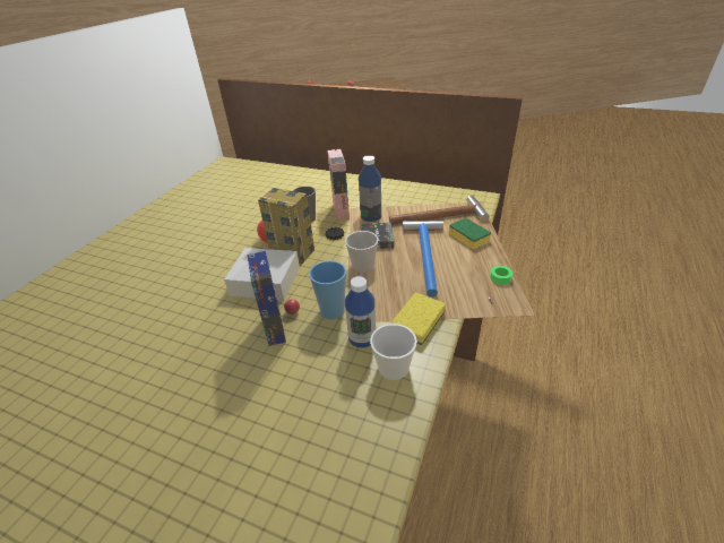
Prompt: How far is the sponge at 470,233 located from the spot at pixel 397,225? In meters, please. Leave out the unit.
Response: 0.211

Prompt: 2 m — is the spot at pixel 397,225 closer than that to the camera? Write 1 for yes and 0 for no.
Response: 1

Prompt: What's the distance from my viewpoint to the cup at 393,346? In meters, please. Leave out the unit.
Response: 0.826

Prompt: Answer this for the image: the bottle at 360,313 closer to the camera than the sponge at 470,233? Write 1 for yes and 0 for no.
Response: 1

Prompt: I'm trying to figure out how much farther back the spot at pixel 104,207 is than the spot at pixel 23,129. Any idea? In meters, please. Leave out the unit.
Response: 0.237

